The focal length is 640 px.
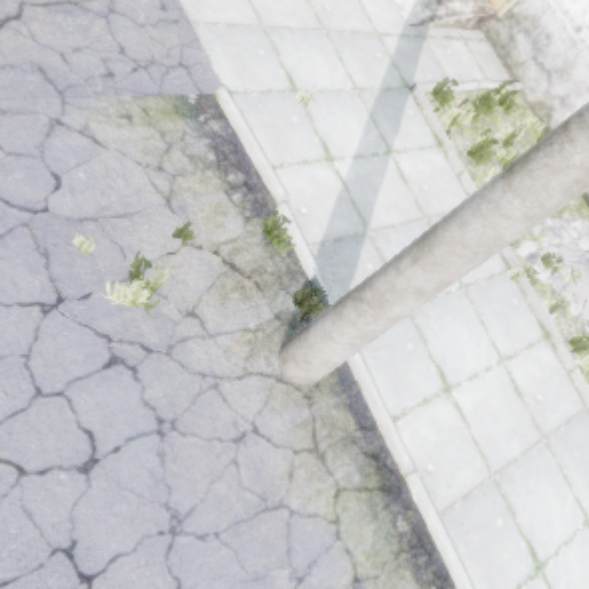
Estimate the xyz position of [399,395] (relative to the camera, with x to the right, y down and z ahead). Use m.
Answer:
(1.12, 1.03, 6.58)

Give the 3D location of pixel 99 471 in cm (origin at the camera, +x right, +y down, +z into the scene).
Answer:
(-138, 128, 511)

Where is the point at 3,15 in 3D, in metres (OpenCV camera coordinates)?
(-2.68, -2.66, 6.40)

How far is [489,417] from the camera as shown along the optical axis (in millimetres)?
7003

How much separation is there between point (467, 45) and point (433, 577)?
8207 millimetres

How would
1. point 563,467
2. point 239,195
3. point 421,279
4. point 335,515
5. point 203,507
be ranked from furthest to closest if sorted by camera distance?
point 563,467
point 239,195
point 335,515
point 203,507
point 421,279

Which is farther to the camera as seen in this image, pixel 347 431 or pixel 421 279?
pixel 347 431

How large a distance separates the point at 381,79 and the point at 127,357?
5372 mm

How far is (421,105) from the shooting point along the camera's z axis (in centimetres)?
880

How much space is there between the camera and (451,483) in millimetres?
6416

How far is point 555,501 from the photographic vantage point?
692cm

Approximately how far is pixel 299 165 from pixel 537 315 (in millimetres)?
3658

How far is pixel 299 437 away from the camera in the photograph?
5.91m

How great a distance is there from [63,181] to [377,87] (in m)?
4.54

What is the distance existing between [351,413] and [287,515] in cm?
114

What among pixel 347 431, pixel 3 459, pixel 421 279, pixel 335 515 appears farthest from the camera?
pixel 347 431

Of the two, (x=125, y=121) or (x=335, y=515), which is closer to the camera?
(x=335, y=515)

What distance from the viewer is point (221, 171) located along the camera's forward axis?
6.77 metres

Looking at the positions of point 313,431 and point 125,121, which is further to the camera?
point 125,121

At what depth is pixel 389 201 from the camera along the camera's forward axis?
7.74 m

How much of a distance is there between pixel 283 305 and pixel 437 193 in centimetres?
304

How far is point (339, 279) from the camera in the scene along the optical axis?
6.87 metres

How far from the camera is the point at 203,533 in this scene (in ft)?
17.2
